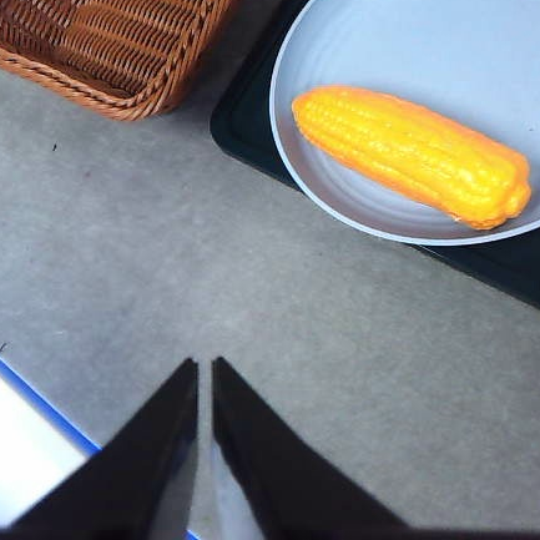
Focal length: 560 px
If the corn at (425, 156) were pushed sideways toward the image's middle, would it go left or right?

left

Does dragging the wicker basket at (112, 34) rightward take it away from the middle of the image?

no

